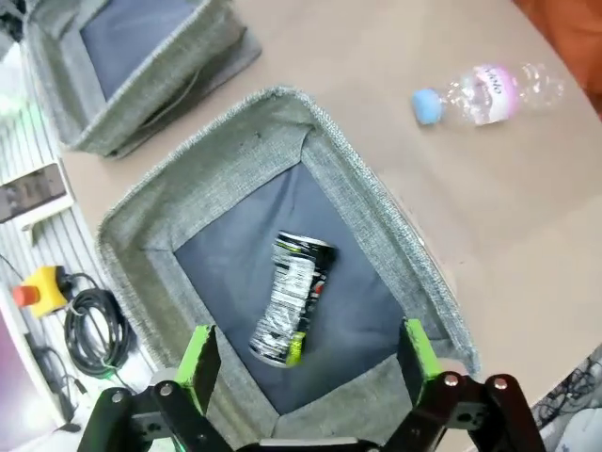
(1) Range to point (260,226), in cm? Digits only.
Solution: 32.0
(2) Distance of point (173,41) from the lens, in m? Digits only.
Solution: 0.238
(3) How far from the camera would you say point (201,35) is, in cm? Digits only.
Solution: 25.2
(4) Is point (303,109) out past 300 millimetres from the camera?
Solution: no
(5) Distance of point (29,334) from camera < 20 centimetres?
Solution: no
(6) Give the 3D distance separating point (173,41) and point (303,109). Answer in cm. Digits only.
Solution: 12.6
